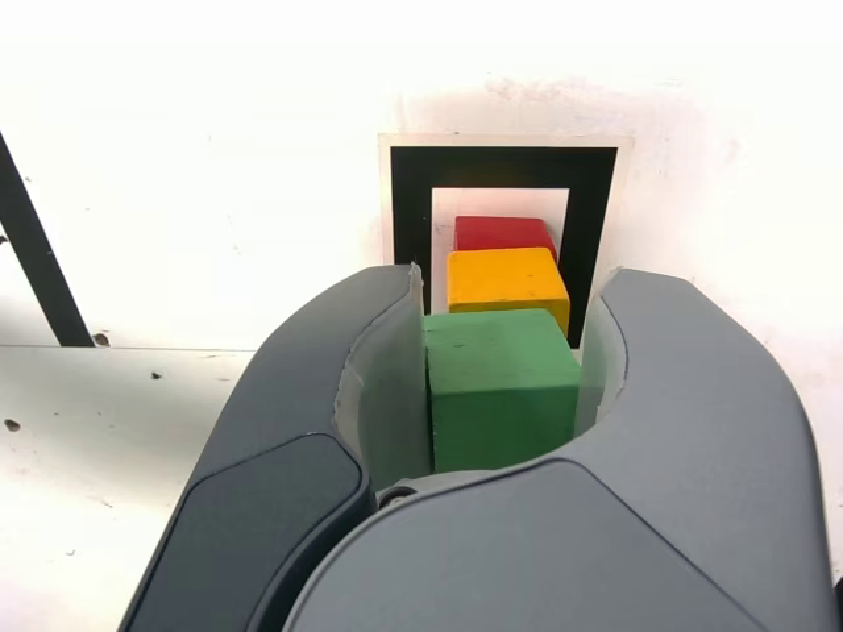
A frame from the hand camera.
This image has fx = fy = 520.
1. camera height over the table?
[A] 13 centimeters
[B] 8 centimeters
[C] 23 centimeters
[C]
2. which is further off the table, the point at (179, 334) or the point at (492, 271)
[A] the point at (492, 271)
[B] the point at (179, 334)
[A]
